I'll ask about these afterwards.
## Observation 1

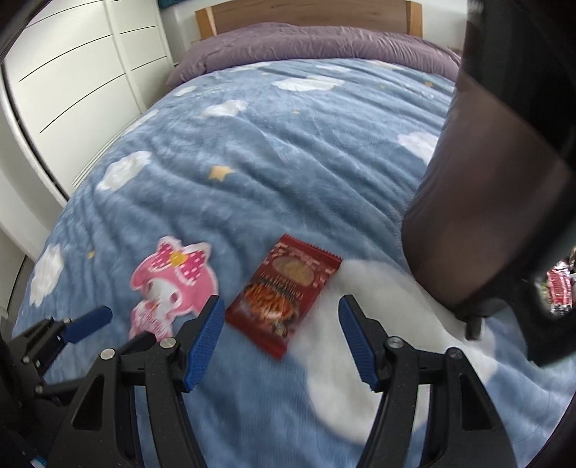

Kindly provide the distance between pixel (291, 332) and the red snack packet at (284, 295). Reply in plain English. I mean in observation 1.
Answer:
Approximately 0.029 meters.
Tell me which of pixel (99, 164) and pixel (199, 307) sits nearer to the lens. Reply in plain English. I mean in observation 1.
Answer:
That's pixel (199, 307).
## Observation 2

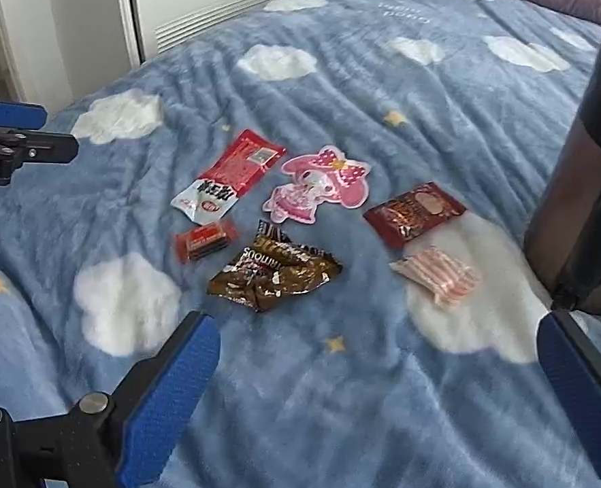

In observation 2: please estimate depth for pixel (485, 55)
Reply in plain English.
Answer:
0.650 meters or so.
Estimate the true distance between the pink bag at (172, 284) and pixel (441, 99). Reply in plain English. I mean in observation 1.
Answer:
Somewhere around 0.707 meters.
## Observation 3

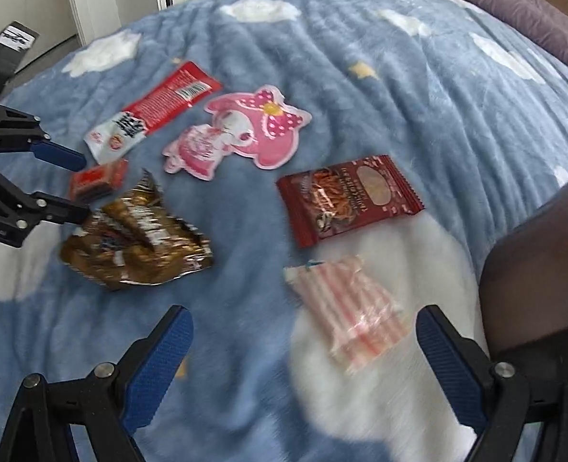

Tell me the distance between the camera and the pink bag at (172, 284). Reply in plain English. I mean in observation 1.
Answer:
The pink bag at (172, 284) sits about 0.177 meters away.
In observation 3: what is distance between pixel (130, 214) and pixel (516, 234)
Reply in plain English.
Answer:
Approximately 0.256 meters.
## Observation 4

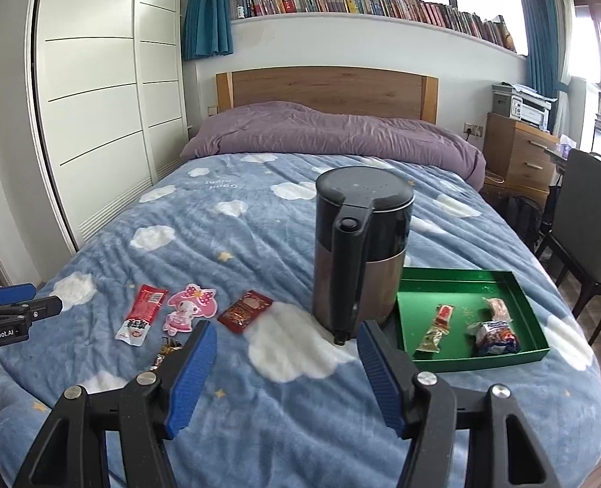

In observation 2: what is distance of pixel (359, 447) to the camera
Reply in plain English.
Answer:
Around 0.263 meters.
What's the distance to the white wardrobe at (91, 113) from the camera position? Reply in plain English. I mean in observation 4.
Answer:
That's 0.883 meters.
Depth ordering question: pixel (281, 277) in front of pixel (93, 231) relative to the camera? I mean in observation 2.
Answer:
Yes.
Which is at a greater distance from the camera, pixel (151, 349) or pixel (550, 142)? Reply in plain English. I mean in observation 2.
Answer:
Pixel (550, 142).
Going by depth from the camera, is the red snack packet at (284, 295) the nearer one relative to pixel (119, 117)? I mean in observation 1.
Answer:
Yes.
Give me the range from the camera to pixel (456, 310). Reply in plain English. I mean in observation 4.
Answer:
The camera is 0.438 meters from pixel (456, 310).
